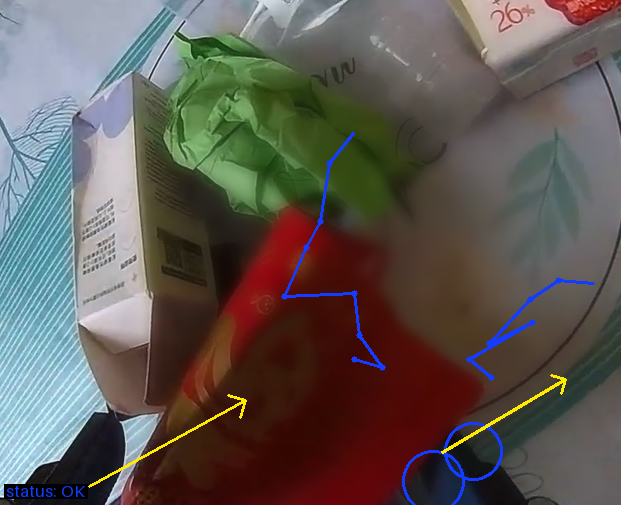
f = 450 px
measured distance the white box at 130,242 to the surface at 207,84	52 mm
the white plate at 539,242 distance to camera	132 mm
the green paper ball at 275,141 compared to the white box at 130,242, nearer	the green paper ball
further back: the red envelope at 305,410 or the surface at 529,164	the surface at 529,164
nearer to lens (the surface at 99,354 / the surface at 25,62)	the surface at 99,354
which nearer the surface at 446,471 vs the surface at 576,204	the surface at 446,471
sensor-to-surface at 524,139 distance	134 mm
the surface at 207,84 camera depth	123 mm
